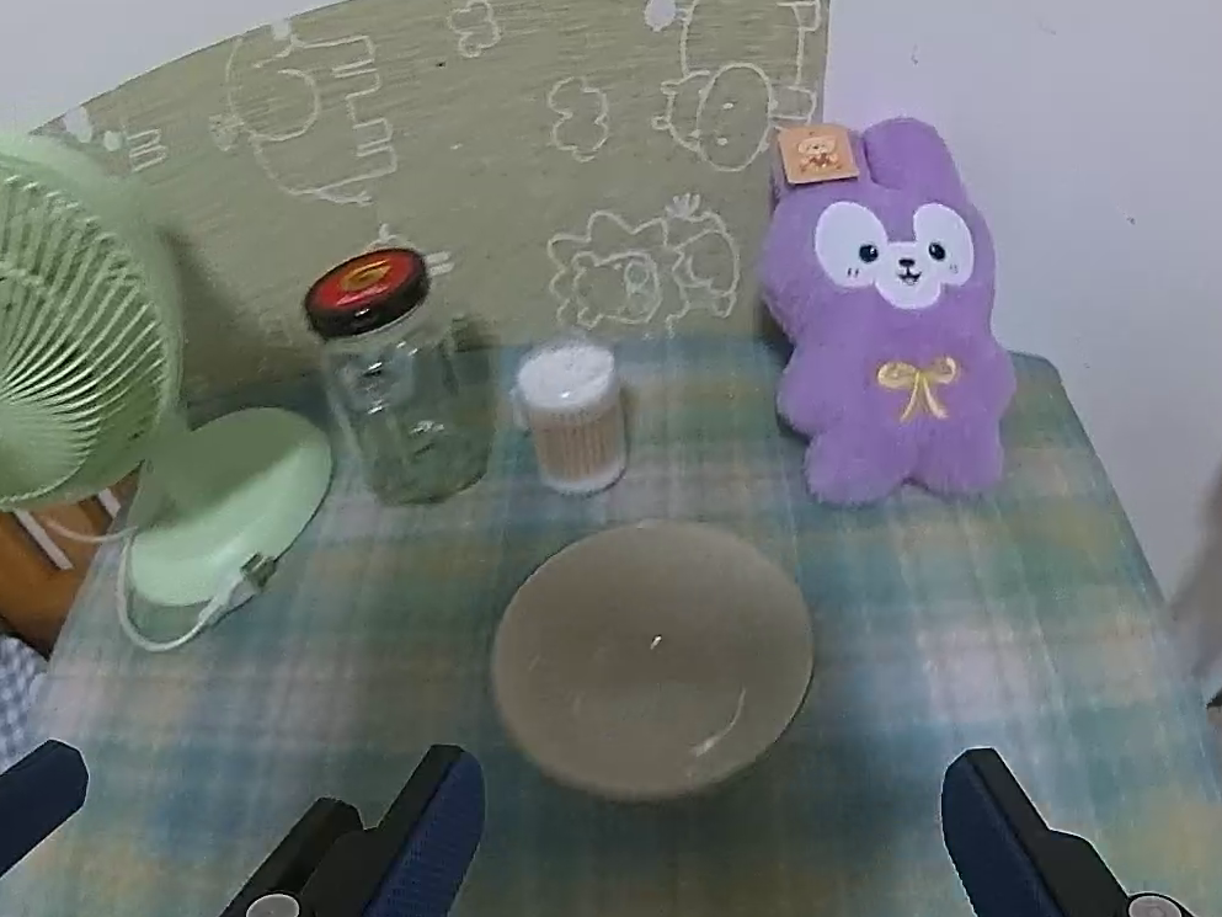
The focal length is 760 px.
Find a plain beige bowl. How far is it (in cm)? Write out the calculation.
Position in the image: (651, 660)
Edges: (492, 660), (811, 660)
Span in the image = 811 - 492 = 319 px
Real span ≈ 12.5 cm
Distance = focal length · real span / span in the image = 760 · 12.5 / 319 = 29.8 cm
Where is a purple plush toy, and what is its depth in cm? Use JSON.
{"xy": [897, 382], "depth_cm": 38.3}
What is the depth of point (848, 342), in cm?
38.4
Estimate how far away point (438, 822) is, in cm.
9.7
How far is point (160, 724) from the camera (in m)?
0.345
